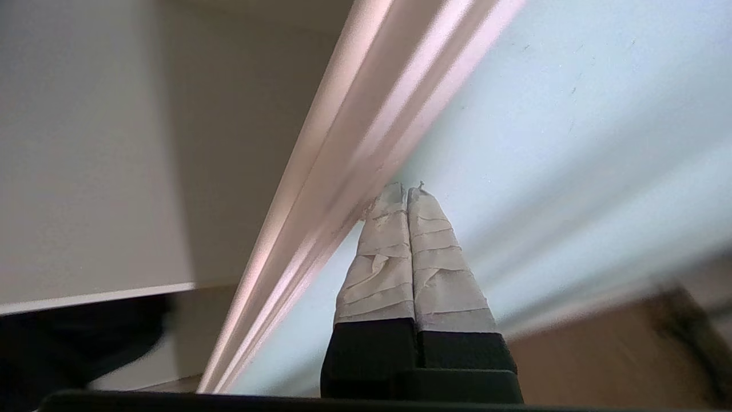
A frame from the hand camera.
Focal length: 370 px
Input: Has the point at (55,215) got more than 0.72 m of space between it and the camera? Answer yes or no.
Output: no
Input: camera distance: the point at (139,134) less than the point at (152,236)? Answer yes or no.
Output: no
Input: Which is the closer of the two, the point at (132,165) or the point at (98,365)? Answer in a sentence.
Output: From the camera's viewpoint, the closer of the point at (132,165) and the point at (98,365) is the point at (132,165).
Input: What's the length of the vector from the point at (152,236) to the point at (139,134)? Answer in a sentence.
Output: The estimated distance from the point at (139,134) to the point at (152,236) is 0.149 m.
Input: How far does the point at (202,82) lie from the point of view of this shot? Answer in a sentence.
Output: The distance between the camera and the point at (202,82) comes out to 0.546 m.
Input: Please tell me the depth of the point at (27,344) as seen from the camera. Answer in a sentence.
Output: The camera sees the point at (27,344) at a depth of 0.532 m.
